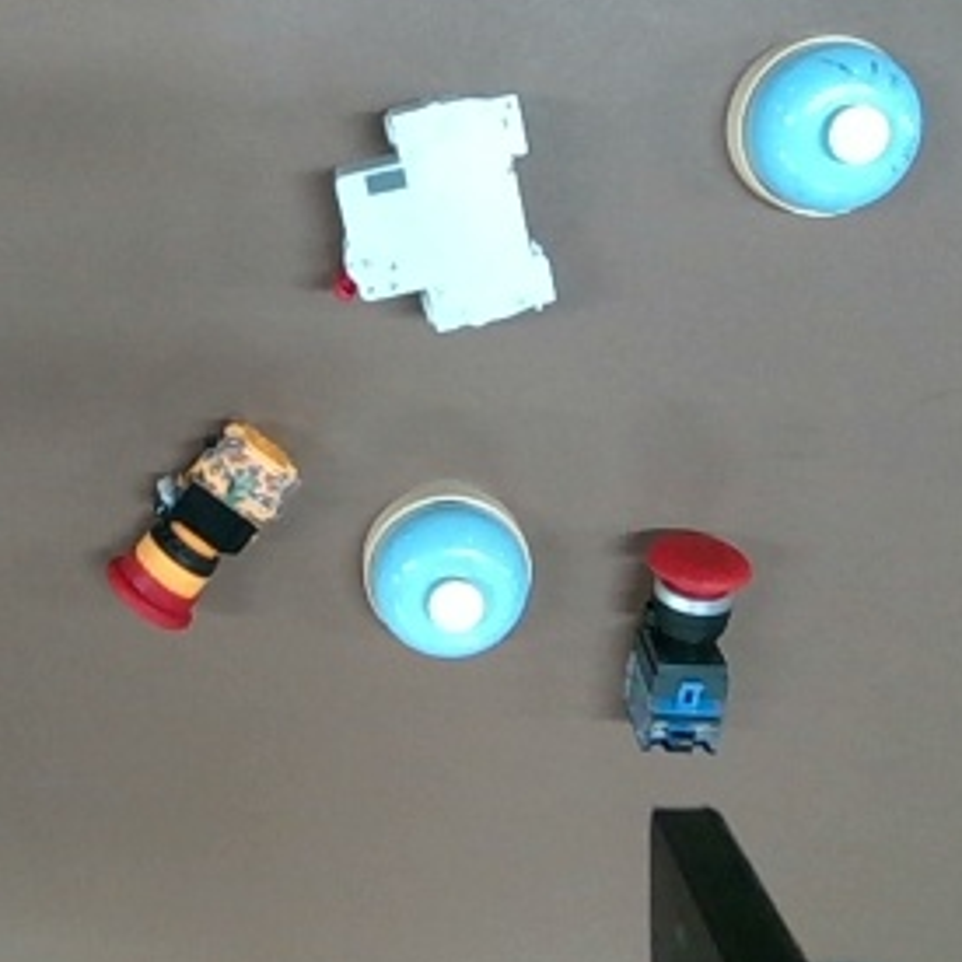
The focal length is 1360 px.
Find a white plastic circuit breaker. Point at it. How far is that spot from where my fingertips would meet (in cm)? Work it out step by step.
Where the fingertips would meet: at (251, 837), depth: about 16.4 cm
White plastic circuit breaker: at (428, 215), depth: about 46.1 cm
Ahead = object depth - fingertip depth = 46.1 - 16.4 = 29.7 cm
Right of the fingertips: about 4.1 cm
Down from the fingertips: about -10.4 cm
Distance = sqrt(ahead^2 + right^2 + down^2) = sqrt(29.7^2 + 4.1^2 + (-10.4)^2) = 31.7 cm
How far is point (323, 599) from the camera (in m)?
0.53
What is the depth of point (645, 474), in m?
0.52
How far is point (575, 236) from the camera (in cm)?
49.9
